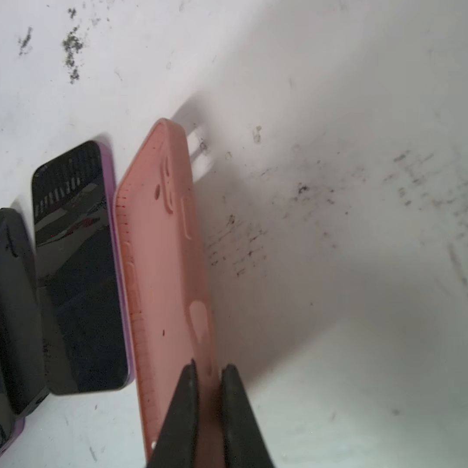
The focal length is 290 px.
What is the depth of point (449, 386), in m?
0.096
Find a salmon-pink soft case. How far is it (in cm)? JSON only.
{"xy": [160, 237], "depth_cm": 13.8}
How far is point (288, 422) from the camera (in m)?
0.122
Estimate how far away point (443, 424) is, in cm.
9.6
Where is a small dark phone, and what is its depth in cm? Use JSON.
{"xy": [73, 182], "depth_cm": 21.0}
